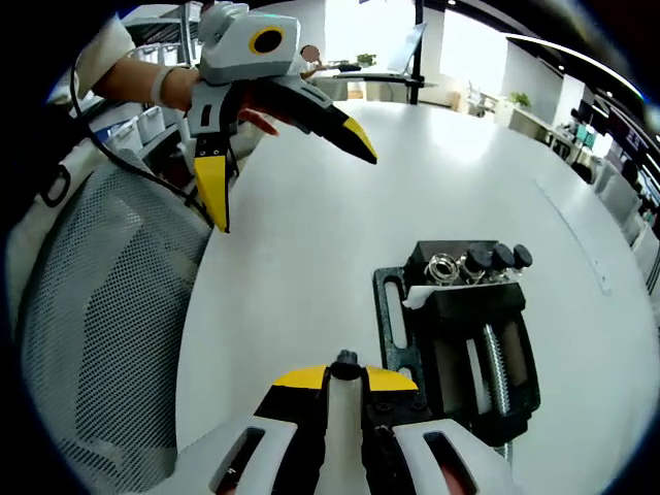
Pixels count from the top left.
nearer the camera? the spot at x=276, y=333 or the rubber stopper at x=342, y=359
Tell me briefly.
The rubber stopper at x=342, y=359 sits closer.
Tell me the distance between the camera and the spot at x=261, y=147. Tell me briefly.
The spot at x=261, y=147 sits about 35.3 cm away.
Estimate depth: the spot at x=472, y=179. Tell me briefly.
The spot at x=472, y=179 sits about 27.9 cm away.
Hey, which is nearer the camera, the spot at x=381, y=318 or the spot at x=202, y=135? Tell me briefly.
the spot at x=202, y=135
Work out how far the spot at x=153, y=223 is from the camera's viewpoint. Tell me briefly.
17.5 cm or so.
What's the camera's distance to the spot at x=206, y=414? Tell me briefly.
The camera is 11.7 cm from the spot at x=206, y=414.
